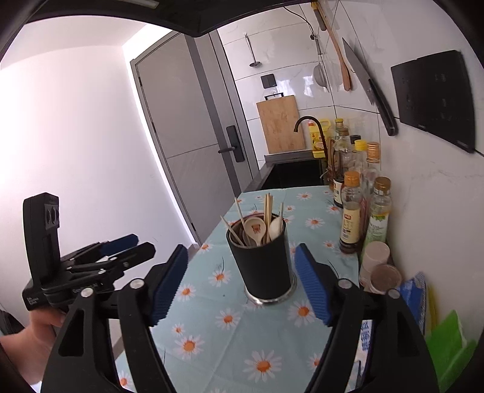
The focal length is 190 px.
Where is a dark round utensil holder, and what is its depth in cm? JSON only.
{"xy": [264, 266], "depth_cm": 29.9}
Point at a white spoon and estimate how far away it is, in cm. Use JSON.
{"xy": [254, 227], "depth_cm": 36.6}
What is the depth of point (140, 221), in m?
1.489
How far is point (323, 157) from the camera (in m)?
1.056
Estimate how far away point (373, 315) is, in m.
0.061
